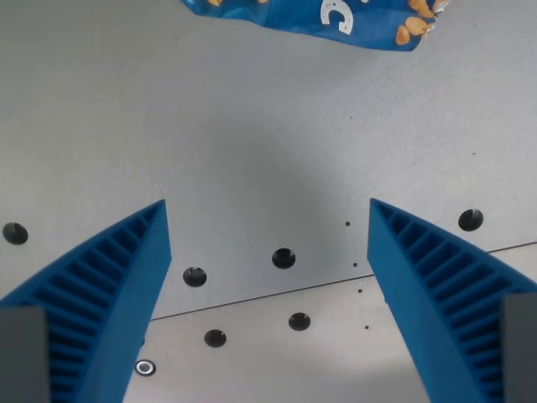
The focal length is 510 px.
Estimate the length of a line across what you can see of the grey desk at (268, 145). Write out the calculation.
Actual size ~ 19.7 cm
Opposite edges: (268, 29), (268, 294)
Size in pixels = 294 - 29 = 265 px
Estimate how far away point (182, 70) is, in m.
0.324
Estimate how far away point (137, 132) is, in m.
0.341
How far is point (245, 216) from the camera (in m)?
0.370
